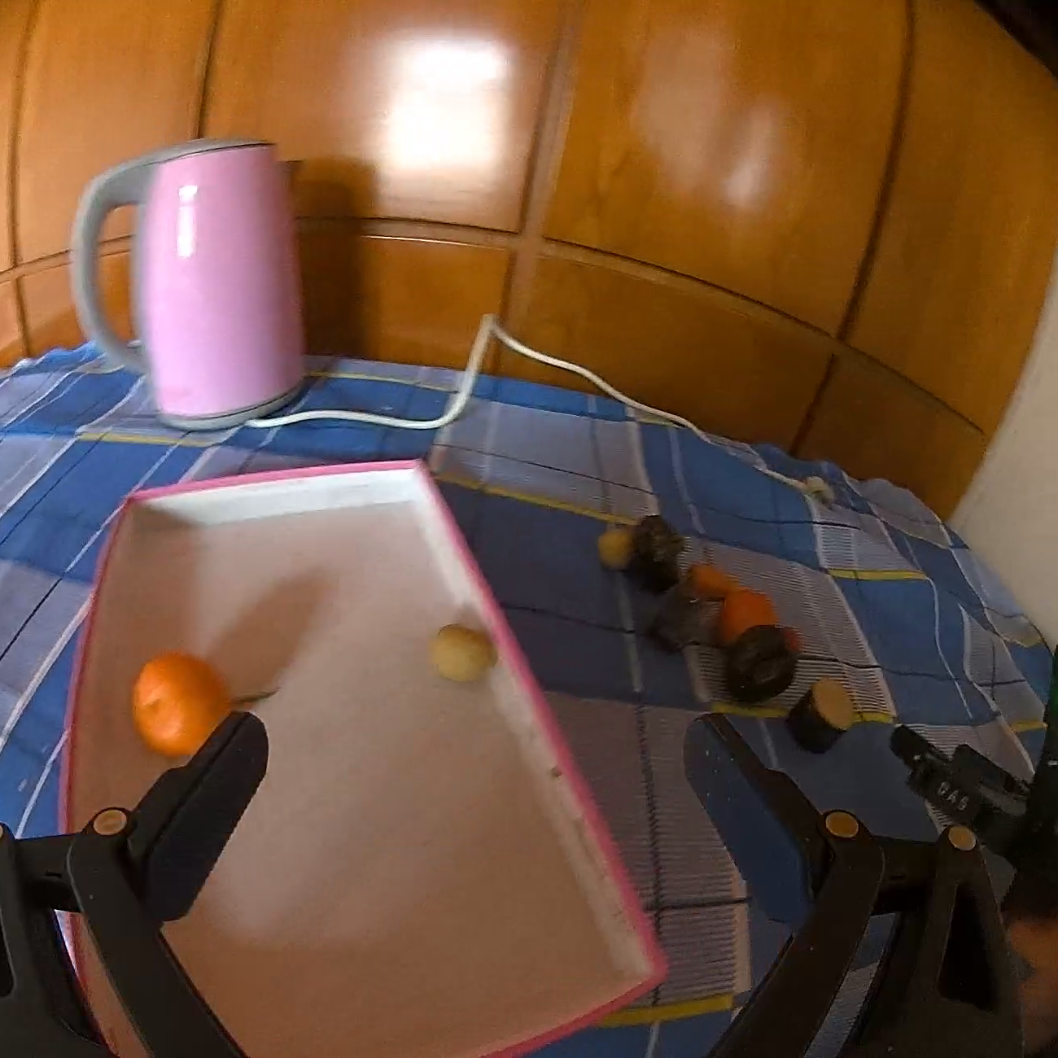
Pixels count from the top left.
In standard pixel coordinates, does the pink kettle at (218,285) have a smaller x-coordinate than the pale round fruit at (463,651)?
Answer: yes
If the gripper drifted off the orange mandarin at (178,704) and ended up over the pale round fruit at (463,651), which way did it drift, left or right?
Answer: right
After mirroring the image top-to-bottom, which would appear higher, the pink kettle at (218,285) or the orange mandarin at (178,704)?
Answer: the orange mandarin
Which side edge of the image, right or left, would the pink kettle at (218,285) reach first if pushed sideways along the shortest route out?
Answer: left
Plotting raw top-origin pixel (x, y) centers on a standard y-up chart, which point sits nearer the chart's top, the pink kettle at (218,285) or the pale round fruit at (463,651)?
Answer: the pale round fruit
